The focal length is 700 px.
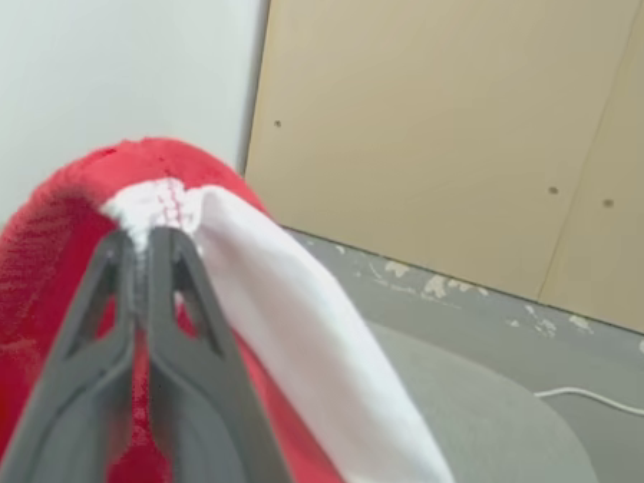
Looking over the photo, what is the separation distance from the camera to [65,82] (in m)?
0.826

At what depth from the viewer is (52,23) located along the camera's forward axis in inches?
30.50

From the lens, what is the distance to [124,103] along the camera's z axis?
3.175 feet

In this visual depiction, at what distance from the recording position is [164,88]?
41.90 inches

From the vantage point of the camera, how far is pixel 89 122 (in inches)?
35.27

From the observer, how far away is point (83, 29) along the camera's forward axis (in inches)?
32.77
